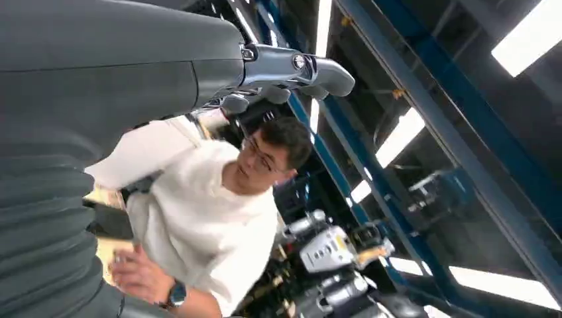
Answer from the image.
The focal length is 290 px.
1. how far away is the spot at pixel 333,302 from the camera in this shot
It's 1.70 m away.
